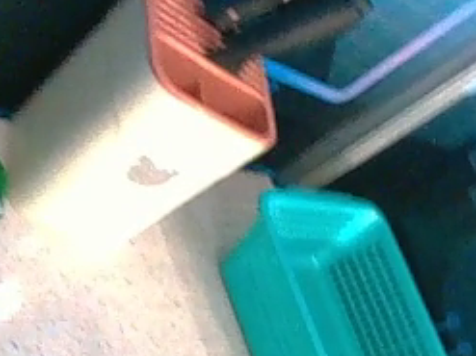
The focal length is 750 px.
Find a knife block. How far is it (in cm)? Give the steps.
Position in the image: (137, 126)
Endpoints: (63, 62), (199, 191)
Apparent size = √((199 - 63)² + (191 - 62)²) = 187 px
True size ≈ 15.3 cm
Depth = focal length × true size / apparent size = 750 × 15.3 / 187 = 61.4 cm
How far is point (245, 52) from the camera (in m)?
0.601
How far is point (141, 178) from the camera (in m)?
0.616
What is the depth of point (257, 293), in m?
0.778
